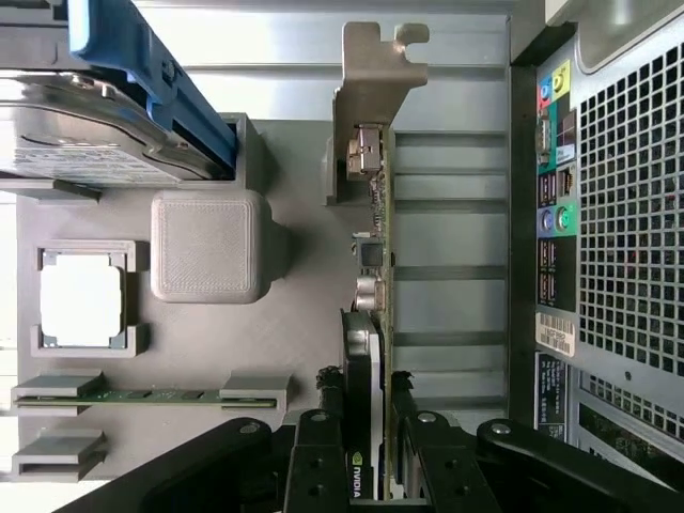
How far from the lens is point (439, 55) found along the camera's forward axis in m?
0.246

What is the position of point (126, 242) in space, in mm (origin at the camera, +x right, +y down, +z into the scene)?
(-118, -11, 231)

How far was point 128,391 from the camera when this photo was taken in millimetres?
233

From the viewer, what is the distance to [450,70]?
24.7cm

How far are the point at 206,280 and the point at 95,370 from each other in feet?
0.604

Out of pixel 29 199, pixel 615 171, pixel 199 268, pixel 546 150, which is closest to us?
pixel 199 268

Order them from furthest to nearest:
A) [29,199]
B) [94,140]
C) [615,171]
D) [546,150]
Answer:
[29,199] → [546,150] → [615,171] → [94,140]

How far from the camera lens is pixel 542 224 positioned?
0.227m

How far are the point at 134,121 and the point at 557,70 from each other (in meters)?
0.201

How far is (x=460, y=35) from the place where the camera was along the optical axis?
0.808 feet

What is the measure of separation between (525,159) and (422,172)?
0.057 metres

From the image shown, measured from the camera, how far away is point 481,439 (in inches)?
3.88

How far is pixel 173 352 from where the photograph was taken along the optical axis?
243mm

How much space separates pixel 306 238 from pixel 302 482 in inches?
6.91

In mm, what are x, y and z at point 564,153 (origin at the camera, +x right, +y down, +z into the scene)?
(110, -53, 205)

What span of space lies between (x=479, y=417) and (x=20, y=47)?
26.2 cm

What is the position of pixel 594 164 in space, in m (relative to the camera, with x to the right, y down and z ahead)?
(0.111, -0.043, 0.181)

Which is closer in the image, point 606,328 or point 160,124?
point 160,124

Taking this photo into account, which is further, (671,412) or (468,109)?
(468,109)

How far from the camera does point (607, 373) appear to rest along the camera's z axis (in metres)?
0.175

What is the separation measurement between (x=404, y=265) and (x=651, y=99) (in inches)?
5.44

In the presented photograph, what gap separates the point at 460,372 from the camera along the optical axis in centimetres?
25.0

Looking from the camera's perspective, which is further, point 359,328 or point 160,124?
point 359,328
